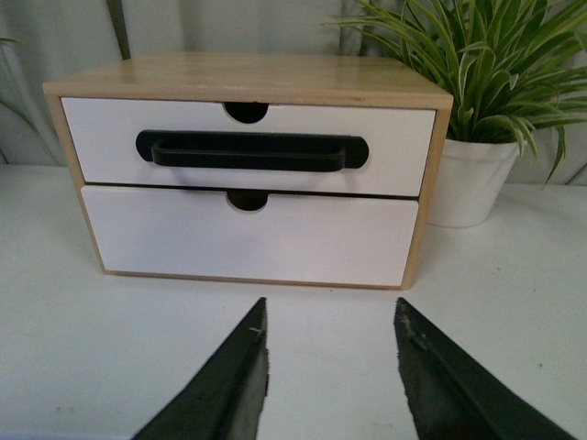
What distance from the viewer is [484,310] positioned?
1.240ft

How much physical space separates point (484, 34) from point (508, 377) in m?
0.327

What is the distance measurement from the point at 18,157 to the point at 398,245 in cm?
69.1

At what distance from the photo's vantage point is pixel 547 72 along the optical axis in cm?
42.5

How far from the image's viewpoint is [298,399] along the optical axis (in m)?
0.288

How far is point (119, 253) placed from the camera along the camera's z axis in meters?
0.388

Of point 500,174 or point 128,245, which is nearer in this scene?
point 128,245

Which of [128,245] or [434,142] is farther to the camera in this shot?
[128,245]

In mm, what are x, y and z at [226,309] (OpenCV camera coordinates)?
(-69, 86, 369)

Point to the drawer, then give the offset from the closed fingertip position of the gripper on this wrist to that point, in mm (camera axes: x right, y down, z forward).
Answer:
(390, 147), offset (75, -89, 213)

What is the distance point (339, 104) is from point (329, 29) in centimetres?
28.3

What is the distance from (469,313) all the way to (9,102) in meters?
0.747

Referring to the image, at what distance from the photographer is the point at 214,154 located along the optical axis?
293 mm

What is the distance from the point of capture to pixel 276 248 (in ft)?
1.219

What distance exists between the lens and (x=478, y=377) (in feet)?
0.228

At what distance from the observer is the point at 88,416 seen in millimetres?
273

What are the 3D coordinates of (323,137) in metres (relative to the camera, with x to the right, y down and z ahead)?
(0.025, -0.073, 0.307)

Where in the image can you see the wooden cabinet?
(248,78)

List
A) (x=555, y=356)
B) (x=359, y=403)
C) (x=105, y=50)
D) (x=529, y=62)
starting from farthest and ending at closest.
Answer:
(x=105, y=50) > (x=529, y=62) > (x=555, y=356) > (x=359, y=403)

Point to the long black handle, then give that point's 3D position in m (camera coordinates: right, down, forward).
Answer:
(248,150), at (-0.037, -0.060, 0.297)
